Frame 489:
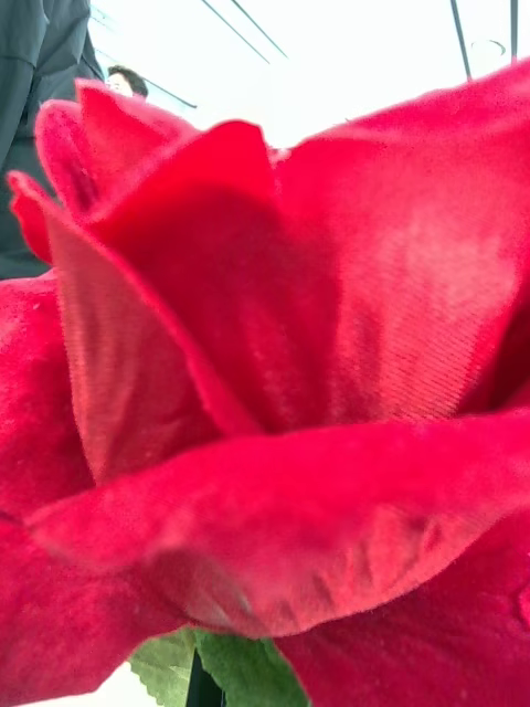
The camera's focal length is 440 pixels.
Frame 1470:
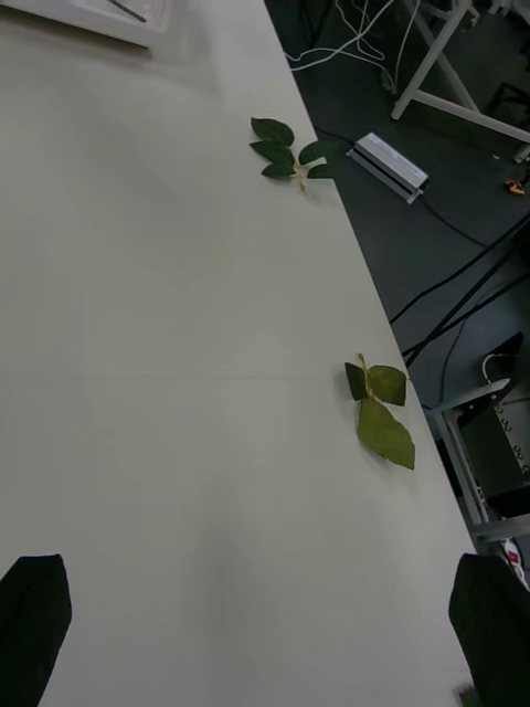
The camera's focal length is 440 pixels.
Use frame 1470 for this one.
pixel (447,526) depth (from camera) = 0.4 m
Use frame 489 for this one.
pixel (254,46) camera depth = 4.7 m
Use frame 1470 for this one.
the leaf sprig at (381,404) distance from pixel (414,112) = 3.0 m
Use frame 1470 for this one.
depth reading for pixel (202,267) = 0.4 m
